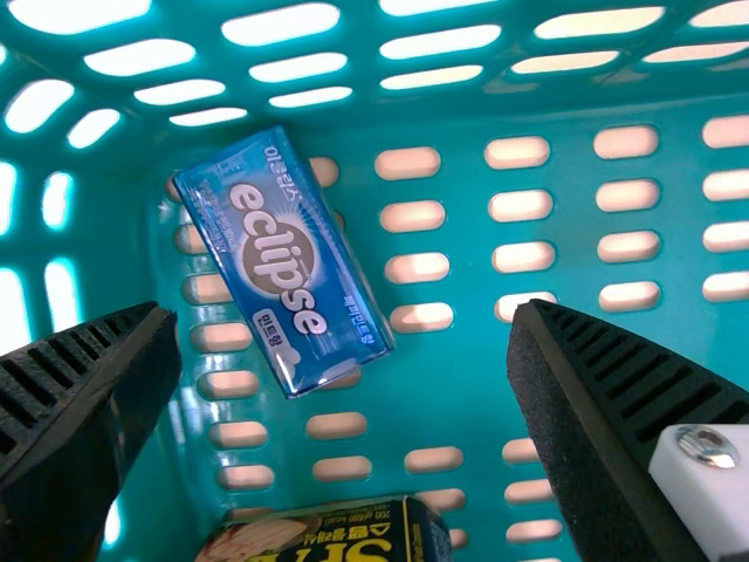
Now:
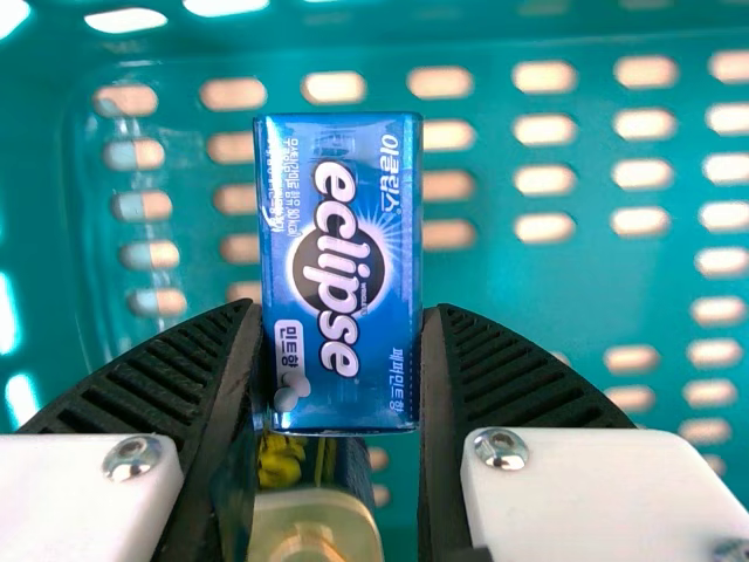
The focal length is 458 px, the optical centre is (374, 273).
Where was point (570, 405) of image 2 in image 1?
on the gripper
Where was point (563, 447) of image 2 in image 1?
on the gripper
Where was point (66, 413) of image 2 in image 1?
on the gripper
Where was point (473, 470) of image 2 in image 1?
on the gripper
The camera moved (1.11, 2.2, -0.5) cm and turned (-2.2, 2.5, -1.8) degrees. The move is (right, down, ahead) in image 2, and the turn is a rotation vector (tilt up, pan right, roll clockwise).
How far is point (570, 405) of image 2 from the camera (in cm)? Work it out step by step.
Same point in image 1: it moves with the camera, so can't triangulate
Estimated depth ≈ 8.3 cm
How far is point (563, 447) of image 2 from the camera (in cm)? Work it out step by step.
Same point in image 1: it moves with the camera, so can't triangulate
Estimated depth ≈ 6.7 cm
